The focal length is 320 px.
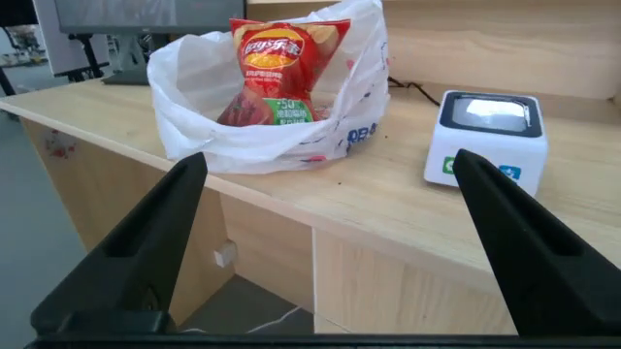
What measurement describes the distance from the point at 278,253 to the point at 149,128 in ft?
2.61

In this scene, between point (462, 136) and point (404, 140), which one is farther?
point (404, 140)

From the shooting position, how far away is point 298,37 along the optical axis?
0.40 metres

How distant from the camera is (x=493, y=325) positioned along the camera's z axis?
0.848 feet

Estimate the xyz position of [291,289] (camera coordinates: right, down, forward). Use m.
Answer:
(-0.068, 0.445, 1.243)

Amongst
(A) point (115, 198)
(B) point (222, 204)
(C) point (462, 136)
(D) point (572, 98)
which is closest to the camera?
(C) point (462, 136)

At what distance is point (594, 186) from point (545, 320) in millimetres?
343

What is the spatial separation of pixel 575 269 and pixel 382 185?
0.880 ft

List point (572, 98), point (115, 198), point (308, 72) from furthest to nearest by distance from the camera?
point (115, 198), point (572, 98), point (308, 72)

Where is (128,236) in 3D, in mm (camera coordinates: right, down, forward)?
(-45, 15, 80)

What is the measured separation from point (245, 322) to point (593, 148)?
3.881 feet

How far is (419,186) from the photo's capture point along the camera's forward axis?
33.3cm

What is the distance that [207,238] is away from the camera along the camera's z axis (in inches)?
48.85

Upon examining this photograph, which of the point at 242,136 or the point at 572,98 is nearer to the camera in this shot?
the point at 242,136

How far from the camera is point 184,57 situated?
396mm

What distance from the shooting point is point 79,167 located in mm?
825

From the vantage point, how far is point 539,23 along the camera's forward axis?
538 mm

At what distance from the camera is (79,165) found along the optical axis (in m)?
0.82

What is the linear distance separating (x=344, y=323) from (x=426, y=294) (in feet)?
0.41

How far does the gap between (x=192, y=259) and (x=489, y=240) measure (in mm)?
1243

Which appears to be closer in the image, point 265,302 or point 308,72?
point 308,72

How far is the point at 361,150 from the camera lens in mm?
408

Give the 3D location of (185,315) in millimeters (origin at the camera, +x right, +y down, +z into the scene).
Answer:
(-482, 551, 1249)
